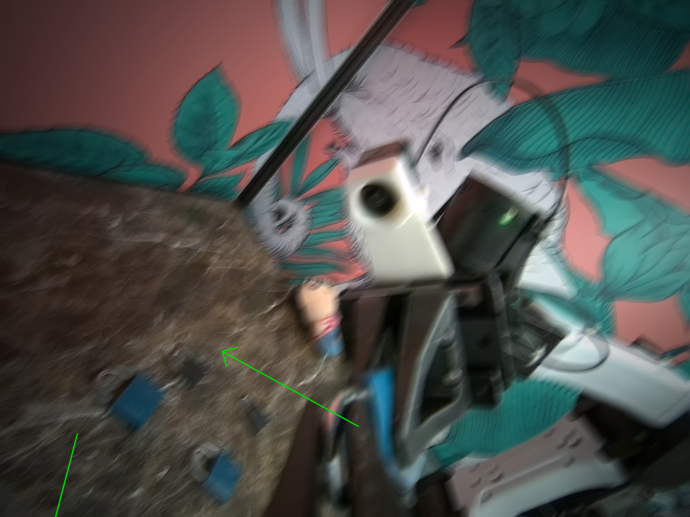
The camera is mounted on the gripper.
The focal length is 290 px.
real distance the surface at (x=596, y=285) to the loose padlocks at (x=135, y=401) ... 81.0 cm
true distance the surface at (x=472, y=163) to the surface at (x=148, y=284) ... 69.2 cm
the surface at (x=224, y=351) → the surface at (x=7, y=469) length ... 25.2 cm
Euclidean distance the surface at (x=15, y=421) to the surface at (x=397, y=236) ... 36.5 cm
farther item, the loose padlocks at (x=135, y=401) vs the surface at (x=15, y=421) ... The loose padlocks at (x=135, y=401)
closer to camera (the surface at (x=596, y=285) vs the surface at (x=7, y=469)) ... The surface at (x=7, y=469)
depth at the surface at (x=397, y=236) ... 17.8 cm
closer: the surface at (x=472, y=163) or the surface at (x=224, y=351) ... The surface at (x=224, y=351)
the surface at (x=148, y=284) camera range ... 43.9 cm
